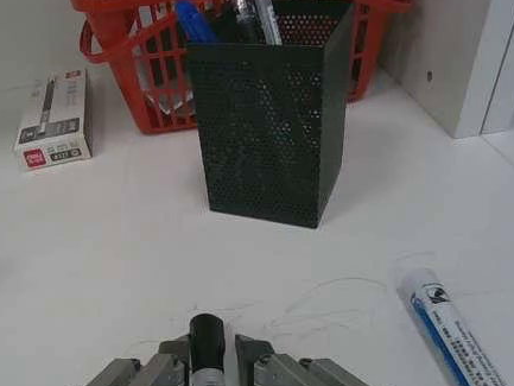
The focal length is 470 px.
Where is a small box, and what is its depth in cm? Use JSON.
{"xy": [52, 133], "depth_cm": 35.9}
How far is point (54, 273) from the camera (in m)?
0.274
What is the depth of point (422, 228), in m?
0.259
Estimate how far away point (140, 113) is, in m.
0.362
